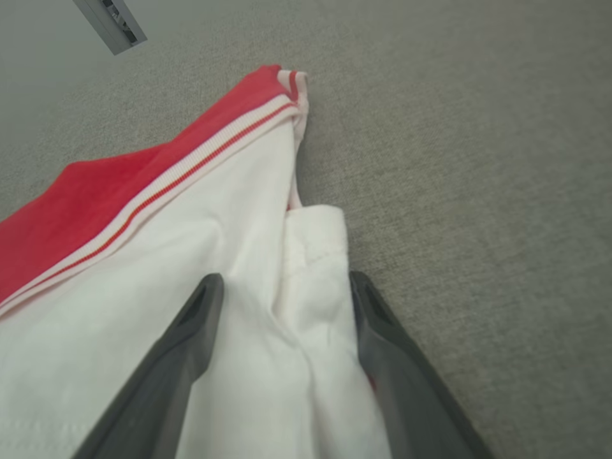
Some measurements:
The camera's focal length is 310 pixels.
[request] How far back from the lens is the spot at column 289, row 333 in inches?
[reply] Around 3.5 in
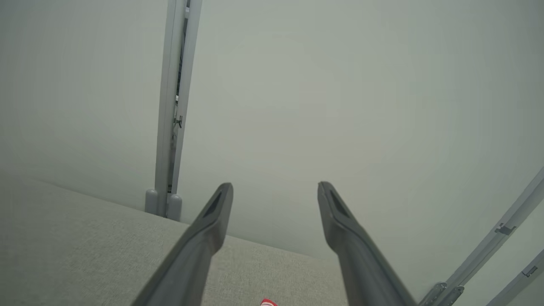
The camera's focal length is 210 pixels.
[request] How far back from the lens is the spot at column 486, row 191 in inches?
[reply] Around 21.8 in
